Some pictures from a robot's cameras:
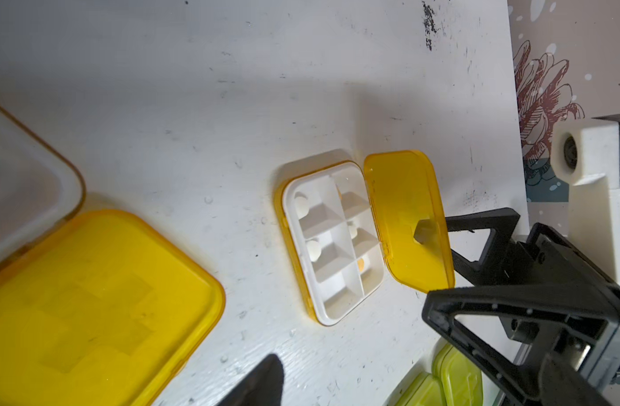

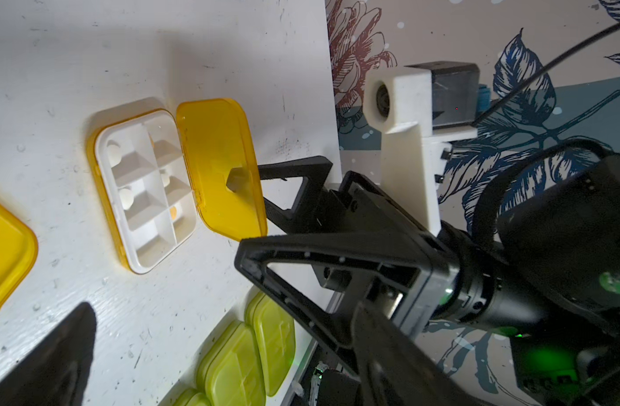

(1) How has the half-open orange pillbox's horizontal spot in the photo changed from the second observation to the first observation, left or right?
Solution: right
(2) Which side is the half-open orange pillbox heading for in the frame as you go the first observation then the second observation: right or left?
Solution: left
